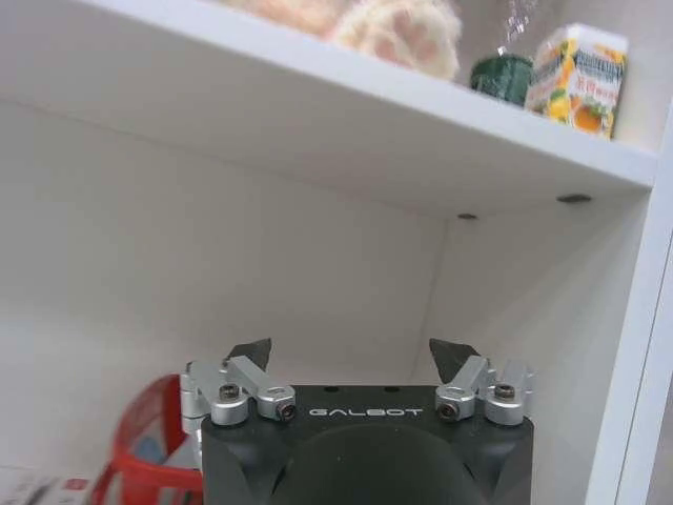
**Question:** Figure out the depth difference between the surface at (53,423) and the closer surface at (546,85)
1: 23.0 centimetres
2: 3.1 centimetres
3: 6.1 centimetres
4: 11.9 centimetres
**Answer:** 4

**Question:** whats closer to the camera the surface at (371,295) or the surface at (217,120)
1: the surface at (371,295)
2: the surface at (217,120)
**Answer:** 2

**Question:** what depth is the surface at (504,341) at
1: 54.2 centimetres
2: 30.8 centimetres
3: 95.5 centimetres
**Answer:** 2

**Question:** Given the surface at (626,60) and the surface at (464,108), return the one closer to the camera.
1: the surface at (626,60)
2: the surface at (464,108)
**Answer:** 2

